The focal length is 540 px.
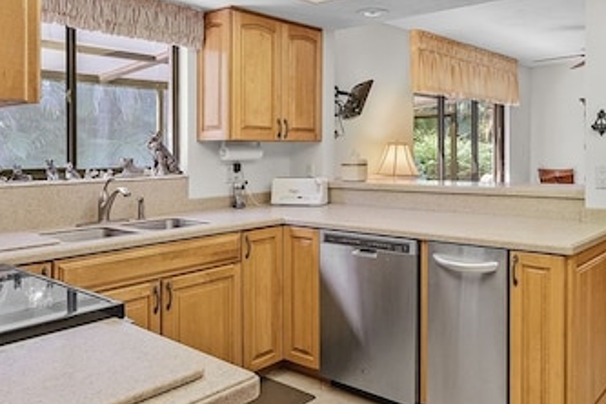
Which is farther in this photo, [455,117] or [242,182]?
[455,117]

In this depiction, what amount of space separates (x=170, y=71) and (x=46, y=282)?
2.14 m

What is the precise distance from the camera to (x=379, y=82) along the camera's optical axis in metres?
4.60

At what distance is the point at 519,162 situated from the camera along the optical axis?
22.6 ft

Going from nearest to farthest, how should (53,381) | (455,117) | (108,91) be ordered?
1. (53,381)
2. (108,91)
3. (455,117)

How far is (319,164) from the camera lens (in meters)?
3.96

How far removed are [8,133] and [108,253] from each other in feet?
3.23

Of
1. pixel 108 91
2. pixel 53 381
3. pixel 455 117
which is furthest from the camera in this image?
pixel 455 117

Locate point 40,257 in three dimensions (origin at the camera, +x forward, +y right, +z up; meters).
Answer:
(2.28, -0.98, -0.19)

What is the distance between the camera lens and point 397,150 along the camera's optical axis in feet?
14.4

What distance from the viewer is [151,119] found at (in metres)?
3.50

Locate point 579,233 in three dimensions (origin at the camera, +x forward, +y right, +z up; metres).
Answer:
(2.24, 1.19, -0.14)

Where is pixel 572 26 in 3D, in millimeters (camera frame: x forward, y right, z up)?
(4677, 2535, 1649)

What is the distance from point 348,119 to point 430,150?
1.72 metres

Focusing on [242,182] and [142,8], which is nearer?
[142,8]

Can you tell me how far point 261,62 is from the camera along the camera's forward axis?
3.40 metres

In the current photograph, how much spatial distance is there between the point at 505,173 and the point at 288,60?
425cm

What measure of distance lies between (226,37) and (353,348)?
1.92 meters

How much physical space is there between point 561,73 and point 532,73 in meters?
0.39

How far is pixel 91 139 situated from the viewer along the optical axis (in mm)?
3221

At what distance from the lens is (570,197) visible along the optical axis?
8.62ft

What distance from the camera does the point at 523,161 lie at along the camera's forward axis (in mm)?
6949

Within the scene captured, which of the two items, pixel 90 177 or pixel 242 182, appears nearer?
pixel 90 177
